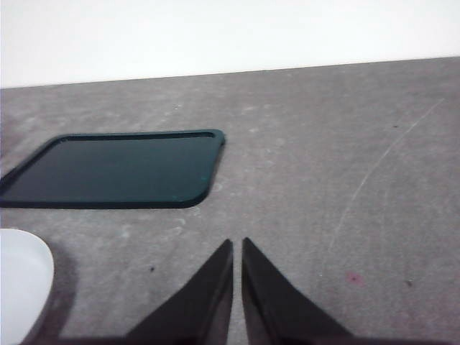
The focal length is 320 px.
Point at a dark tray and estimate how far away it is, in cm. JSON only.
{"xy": [159, 169], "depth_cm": 39.1}
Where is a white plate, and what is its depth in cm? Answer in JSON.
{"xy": [27, 265], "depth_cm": 28.0}
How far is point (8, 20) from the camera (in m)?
0.69
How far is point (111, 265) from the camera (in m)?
0.28
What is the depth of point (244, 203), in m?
0.33
